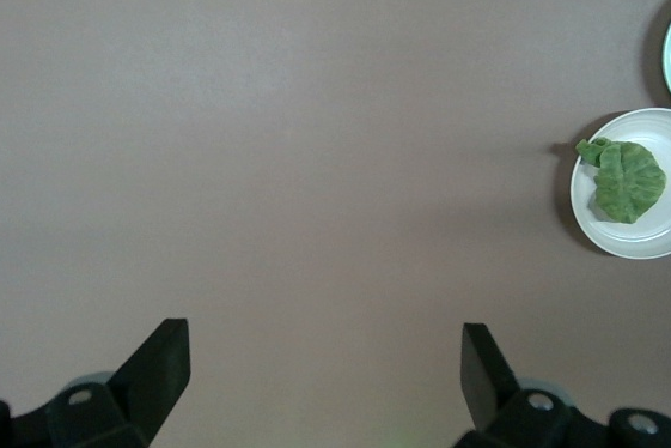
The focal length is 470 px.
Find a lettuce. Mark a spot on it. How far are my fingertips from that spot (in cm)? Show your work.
Where the fingertips would meet: pixel (326, 346), depth ≈ 16.4 cm
Lettuce: pixel (629, 180), depth ≈ 60.1 cm
Forward = object depth - fingertip depth = 60.1 - 16.4 = 43.7 cm
Right of the fingertips ≈ 36.8 cm
Down from the fingertips ≈ -5.0 cm
Total distance = √(forward² + right² + down²) = √(43.7² + 36.8² + (-5.0)²) = 57.3 cm
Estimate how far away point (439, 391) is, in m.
0.673
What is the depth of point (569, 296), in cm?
64.6
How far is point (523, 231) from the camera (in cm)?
63.3
